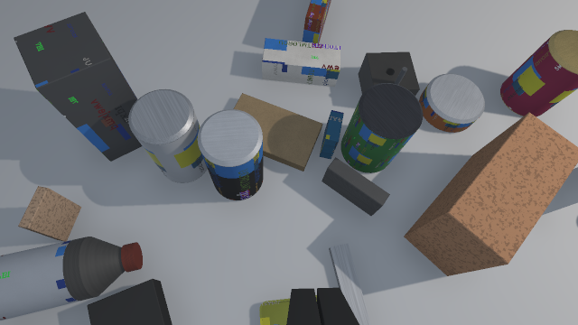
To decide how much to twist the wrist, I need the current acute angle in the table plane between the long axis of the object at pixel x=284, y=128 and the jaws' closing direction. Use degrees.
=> 23
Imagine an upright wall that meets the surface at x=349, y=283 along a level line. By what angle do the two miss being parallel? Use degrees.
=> 90
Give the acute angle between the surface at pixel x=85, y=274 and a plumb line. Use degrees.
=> 50
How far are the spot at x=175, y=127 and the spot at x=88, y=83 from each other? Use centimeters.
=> 9
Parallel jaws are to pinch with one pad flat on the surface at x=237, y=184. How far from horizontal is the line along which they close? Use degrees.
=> 0
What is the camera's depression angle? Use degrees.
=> 66
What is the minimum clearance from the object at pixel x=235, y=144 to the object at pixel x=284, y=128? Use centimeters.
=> 1
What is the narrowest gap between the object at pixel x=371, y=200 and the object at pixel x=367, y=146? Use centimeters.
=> 2
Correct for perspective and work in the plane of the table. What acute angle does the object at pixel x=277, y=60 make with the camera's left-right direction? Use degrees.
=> 5
